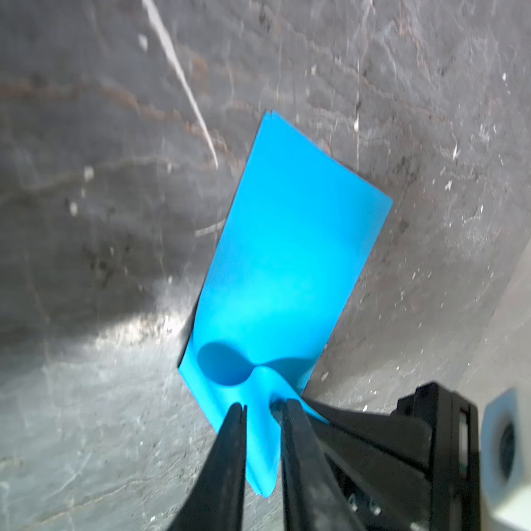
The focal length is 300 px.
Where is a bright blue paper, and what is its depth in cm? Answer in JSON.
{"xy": [308, 214], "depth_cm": 14.0}
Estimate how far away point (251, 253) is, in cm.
12.6
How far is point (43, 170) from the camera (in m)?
0.07
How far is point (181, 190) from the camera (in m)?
0.10
